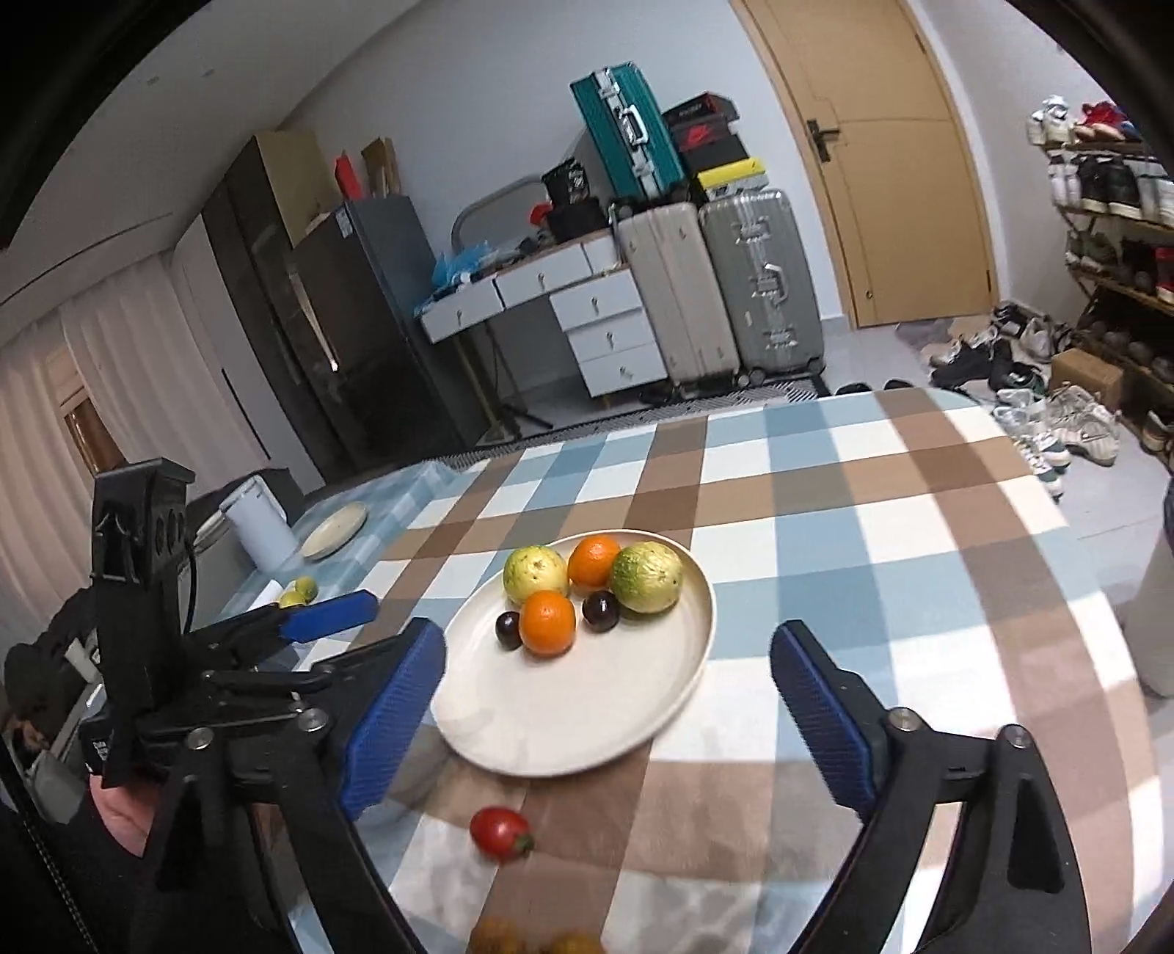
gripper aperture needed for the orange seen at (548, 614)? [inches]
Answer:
~1.4 inches
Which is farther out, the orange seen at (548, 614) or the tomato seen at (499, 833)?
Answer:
the orange
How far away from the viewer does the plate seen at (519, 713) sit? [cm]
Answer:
~25.7 centimetres
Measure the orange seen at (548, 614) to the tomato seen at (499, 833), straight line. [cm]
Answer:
~13.8 centimetres
